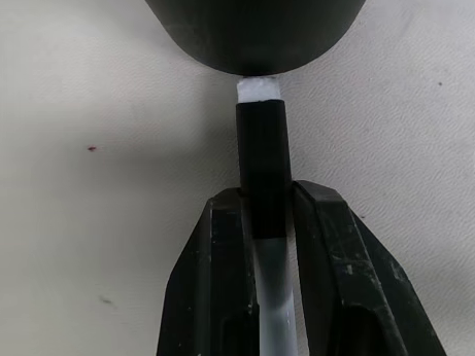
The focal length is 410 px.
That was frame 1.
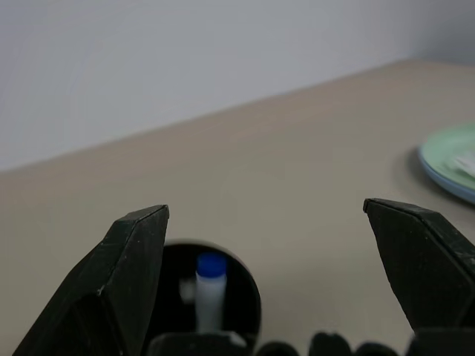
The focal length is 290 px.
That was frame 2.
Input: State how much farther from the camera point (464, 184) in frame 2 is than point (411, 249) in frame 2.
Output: 23.3 cm
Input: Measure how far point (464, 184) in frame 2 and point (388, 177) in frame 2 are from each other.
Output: 8.4 cm
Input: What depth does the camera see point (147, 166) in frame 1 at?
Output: 11.5 cm
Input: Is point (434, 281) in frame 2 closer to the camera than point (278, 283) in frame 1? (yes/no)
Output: yes
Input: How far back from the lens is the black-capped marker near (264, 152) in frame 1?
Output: 9.6 cm
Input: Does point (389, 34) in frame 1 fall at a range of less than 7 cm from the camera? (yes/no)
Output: no
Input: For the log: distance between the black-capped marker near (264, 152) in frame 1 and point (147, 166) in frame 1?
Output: 3.7 cm
